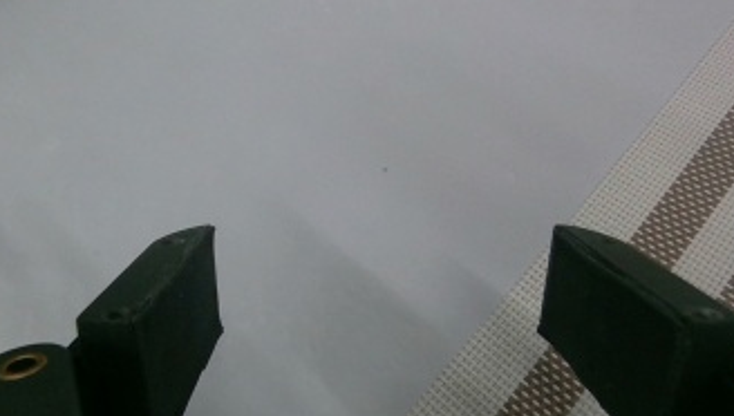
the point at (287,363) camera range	120 millimetres
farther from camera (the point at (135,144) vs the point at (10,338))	the point at (135,144)
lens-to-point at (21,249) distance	141 millimetres
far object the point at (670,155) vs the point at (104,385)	the point at (670,155)
